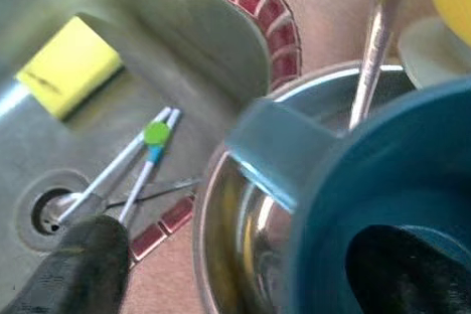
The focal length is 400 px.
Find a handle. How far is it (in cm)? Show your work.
Position in the image: (276, 144)
Edges: (255, 183), (298, 112)
Span in pixels = √((298 - 255)² + (183 - 112)²) = 83 px
Real span ≈ 2.2 cm
Distance = focal length × real span / span in pixels = 400 × 2.2 / 83 = 10.6 cm
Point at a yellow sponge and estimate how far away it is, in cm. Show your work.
Position in the image: (74, 62)
Edges: (37, 98), (101, 38)
Span in pixels = √((101 - 37)² + (98 - 38)²) = 88 px
Real span ≈ 8.9 cm
Distance = focal length × real span / span in pixels = 400 × 8.9 / 88 = 40.5 cm
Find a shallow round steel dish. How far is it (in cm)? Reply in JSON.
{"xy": [241, 224], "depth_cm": 16.1}
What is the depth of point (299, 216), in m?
0.071
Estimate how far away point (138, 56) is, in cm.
41.6
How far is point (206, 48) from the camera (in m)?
0.315
